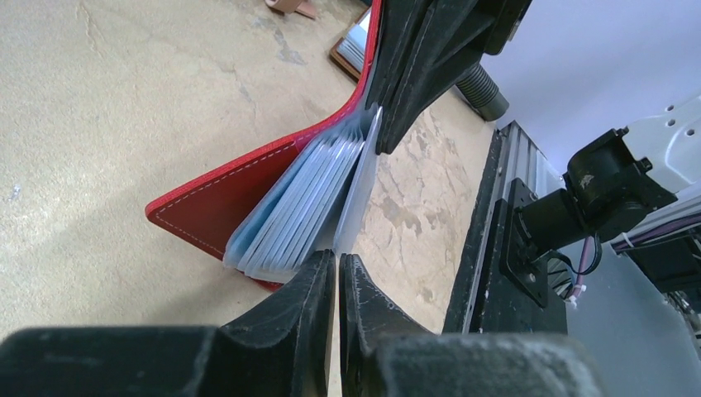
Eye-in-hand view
<question>Which is farther out, point (x=279, y=184) or point (x=616, y=78)?</question>
<answer>Point (x=616, y=78).</answer>
<question>If you measured straight from point (x=436, y=71) to point (x=279, y=184) with a ruler, what would you get?</question>
<answer>98 mm.</answer>
<question>Estimate the distance that separates point (x=611, y=184) and point (x=394, y=253).</question>
<answer>233 mm.</answer>
<question>Estimate how far from the lens point (x=611, y=184) is.</question>
<answer>344 mm.</answer>
